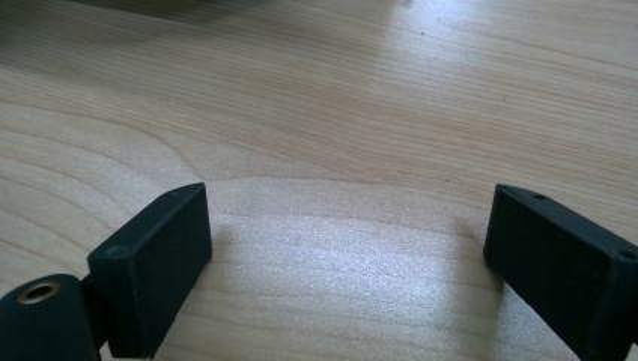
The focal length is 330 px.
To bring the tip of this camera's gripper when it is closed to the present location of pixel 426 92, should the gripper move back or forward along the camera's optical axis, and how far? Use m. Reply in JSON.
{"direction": "forward", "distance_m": 0.021}

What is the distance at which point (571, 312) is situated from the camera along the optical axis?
6.4 centimetres

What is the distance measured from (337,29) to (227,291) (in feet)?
0.397

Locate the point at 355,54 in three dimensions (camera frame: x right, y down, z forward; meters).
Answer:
(0.016, -0.055, 0.143)

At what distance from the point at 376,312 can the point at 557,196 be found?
76mm

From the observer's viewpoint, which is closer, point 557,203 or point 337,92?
point 557,203

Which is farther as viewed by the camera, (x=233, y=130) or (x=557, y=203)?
(x=233, y=130)

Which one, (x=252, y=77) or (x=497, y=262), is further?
(x=252, y=77)

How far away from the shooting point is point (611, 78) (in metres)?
0.137

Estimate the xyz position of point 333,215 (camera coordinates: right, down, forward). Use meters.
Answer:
(0.005, 0.012, 0.108)

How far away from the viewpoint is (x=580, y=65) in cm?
14.1

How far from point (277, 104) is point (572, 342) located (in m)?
0.112

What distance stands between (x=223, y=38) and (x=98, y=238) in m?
0.097

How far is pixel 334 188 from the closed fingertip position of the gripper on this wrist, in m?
0.005

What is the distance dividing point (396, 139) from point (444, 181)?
2.3cm

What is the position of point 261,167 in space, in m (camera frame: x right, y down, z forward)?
(-0.020, -0.004, 0.116)

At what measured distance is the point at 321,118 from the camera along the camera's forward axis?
0.126m

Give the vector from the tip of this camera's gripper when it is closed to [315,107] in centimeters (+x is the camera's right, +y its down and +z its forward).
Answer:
(-1.0, -3.5, 1.7)

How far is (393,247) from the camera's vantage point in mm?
103

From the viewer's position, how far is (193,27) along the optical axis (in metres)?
0.150

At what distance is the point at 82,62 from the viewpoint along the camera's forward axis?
0.140 meters

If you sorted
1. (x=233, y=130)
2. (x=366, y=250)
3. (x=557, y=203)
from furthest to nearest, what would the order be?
(x=233, y=130) > (x=366, y=250) > (x=557, y=203)

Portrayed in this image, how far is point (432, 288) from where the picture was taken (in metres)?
0.097

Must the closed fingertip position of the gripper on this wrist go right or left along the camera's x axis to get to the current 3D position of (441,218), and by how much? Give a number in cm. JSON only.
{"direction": "right", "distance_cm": 3.2}

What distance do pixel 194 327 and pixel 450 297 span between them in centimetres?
7.4

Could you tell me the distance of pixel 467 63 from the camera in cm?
14.0

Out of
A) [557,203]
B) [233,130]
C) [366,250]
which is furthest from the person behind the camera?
[233,130]
